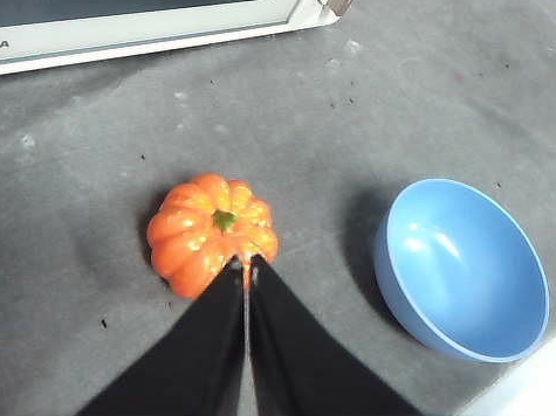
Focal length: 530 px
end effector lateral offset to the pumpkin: left by 3 cm
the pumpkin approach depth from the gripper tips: 19 cm
